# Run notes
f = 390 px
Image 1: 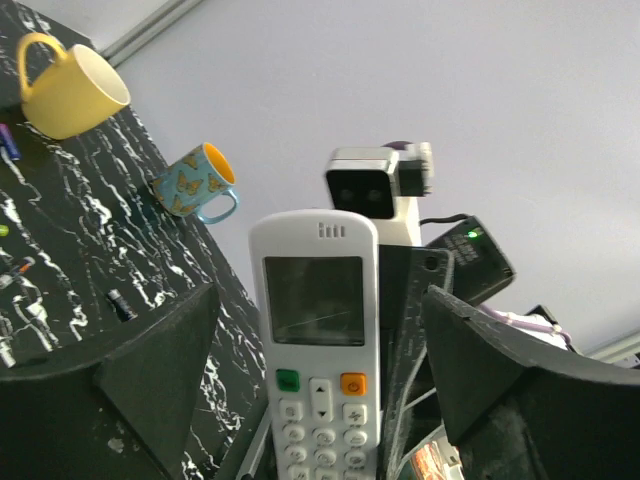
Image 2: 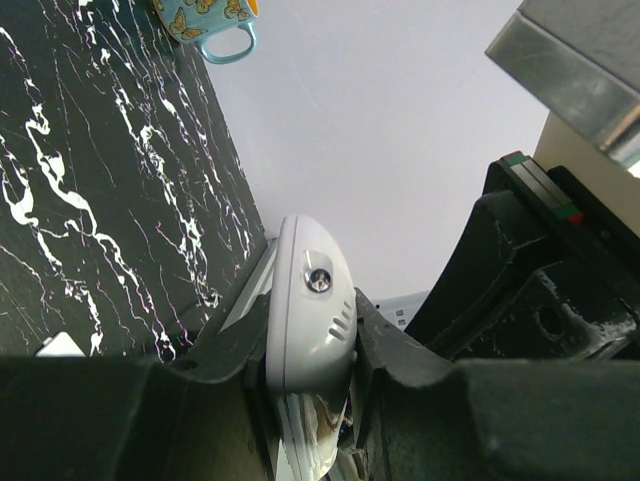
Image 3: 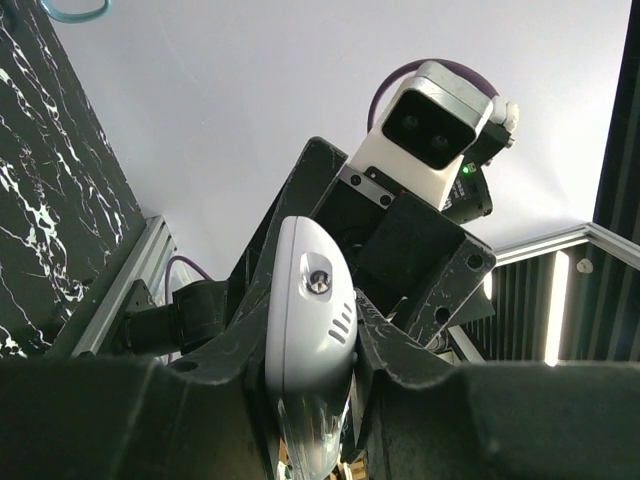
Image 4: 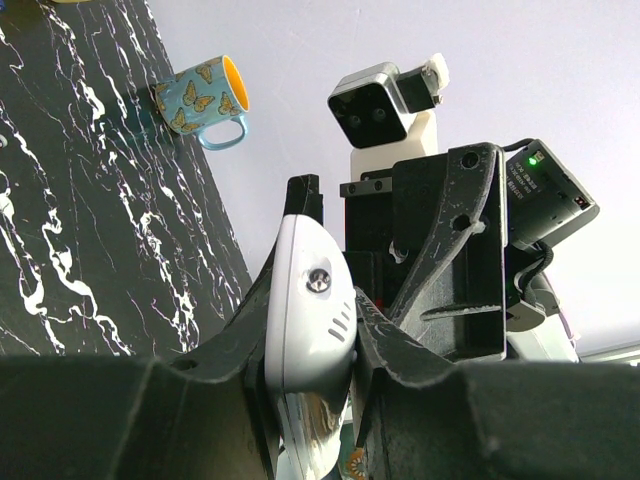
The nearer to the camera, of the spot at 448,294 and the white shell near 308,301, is the white shell near 308,301.
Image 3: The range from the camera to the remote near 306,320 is 80 millimetres.
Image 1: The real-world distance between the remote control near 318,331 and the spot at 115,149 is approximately 601 millimetres.
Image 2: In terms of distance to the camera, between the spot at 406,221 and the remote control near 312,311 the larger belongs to the spot at 406,221.
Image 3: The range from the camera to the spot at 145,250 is 636 millimetres.
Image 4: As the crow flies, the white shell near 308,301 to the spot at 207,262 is 528 millimetres.
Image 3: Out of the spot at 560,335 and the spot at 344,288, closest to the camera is the spot at 344,288.
